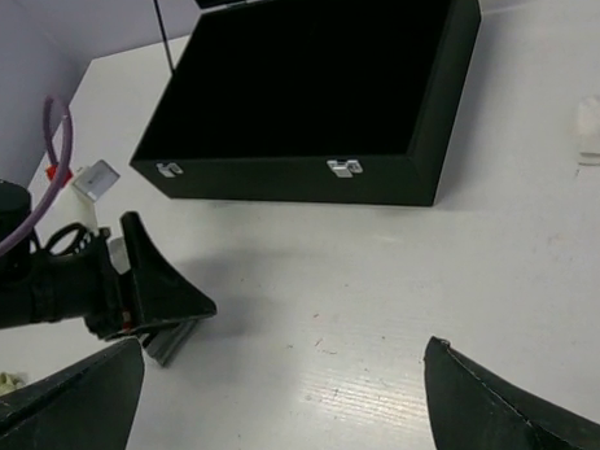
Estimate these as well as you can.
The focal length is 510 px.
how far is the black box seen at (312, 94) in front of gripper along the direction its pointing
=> 41.3 centimeters.
